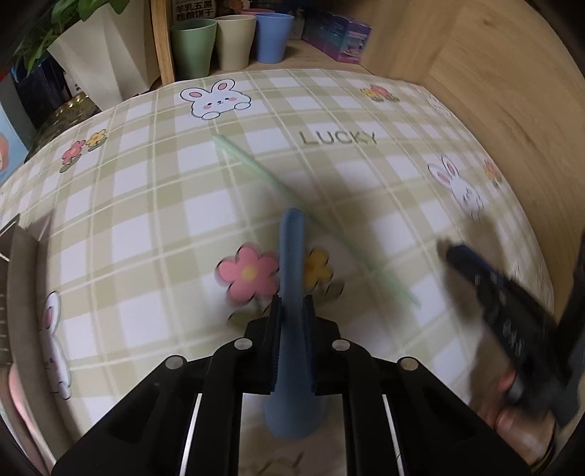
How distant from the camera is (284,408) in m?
0.094

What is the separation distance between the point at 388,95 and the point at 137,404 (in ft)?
1.434

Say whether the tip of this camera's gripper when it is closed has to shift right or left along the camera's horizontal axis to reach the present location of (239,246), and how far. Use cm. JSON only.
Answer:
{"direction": "left", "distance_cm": 3.4}

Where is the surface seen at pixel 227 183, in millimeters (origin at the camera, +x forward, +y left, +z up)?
(166, 50, 47)

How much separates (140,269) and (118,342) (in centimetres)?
5.4

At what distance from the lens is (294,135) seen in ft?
0.658

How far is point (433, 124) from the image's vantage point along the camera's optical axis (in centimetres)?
27.9

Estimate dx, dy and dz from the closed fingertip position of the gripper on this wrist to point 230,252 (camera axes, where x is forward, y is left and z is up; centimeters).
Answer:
(1.4, 4.0, 2.9)

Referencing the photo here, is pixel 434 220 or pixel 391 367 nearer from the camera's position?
pixel 391 367

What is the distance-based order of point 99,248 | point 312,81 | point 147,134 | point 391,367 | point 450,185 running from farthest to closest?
point 312,81 → point 450,185 → point 147,134 → point 99,248 → point 391,367

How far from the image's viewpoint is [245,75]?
24.7 centimetres

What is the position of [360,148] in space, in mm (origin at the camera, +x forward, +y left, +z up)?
(208, -71, 97)

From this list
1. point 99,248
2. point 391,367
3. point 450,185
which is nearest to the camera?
point 391,367

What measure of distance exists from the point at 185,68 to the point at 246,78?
107 mm

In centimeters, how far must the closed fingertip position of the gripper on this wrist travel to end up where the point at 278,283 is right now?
1.6

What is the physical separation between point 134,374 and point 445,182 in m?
0.346

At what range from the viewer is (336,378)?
66mm

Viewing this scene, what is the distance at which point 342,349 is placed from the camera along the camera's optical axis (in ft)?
0.250

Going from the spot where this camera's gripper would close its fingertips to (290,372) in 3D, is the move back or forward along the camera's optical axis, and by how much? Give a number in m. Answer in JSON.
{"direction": "back", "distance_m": 0.023}

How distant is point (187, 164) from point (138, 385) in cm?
16.8

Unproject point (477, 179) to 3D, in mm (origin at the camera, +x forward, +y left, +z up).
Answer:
(241, -279, 96)

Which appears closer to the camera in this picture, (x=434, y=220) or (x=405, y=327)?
(x=405, y=327)

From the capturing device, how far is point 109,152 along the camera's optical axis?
0.165 meters

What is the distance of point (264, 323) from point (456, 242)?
0.198 meters

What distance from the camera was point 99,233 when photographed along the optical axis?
5.19 inches

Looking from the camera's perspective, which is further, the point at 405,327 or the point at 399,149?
the point at 399,149

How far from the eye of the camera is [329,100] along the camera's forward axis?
243 millimetres
